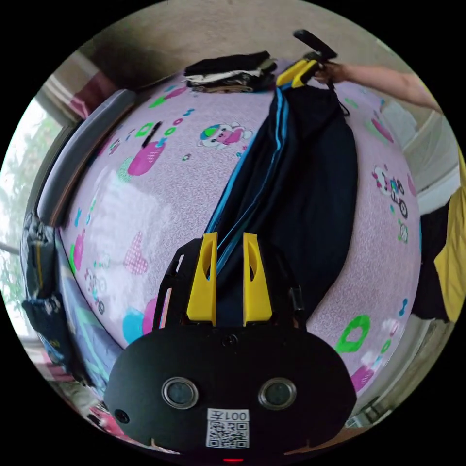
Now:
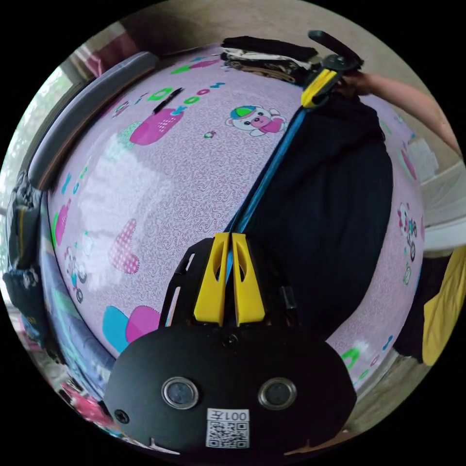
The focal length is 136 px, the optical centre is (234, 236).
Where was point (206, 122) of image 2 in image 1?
[183, 148]
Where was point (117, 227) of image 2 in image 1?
[127, 241]
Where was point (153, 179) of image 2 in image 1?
[150, 199]
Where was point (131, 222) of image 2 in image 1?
[138, 234]
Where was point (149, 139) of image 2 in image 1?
[142, 170]
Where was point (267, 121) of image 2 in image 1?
[229, 134]
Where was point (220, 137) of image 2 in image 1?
[194, 157]
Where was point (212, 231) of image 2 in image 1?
[196, 228]
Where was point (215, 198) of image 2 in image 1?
[196, 203]
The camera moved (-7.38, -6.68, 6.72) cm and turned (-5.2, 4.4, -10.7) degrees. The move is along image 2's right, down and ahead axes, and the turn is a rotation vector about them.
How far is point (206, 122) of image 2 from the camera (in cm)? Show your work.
In image 1: (183, 148)
Lens distortion: too large to triangulate
Estimated depth ≈ 31.2 cm
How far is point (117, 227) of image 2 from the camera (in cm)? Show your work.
In image 1: (127, 241)
Lens distortion: too large to triangulate
Estimated depth ≈ 28.7 cm
